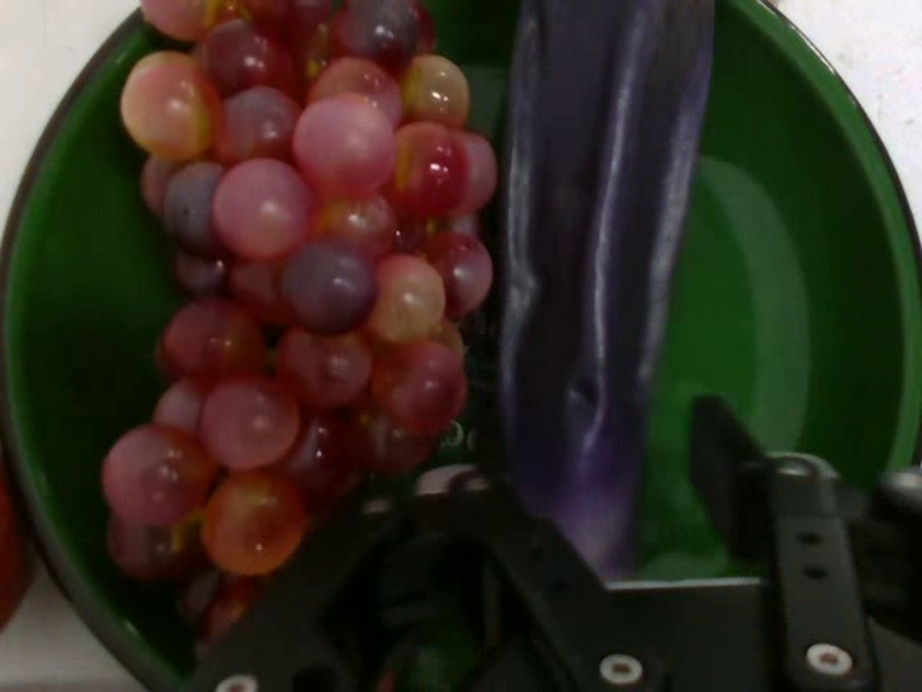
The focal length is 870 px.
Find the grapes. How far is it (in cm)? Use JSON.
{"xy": [303, 287], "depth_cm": 17.1}
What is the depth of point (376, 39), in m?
0.20
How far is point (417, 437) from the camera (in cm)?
19.7
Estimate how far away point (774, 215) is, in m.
0.24
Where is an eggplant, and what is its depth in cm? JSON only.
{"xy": [598, 276], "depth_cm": 18.9}
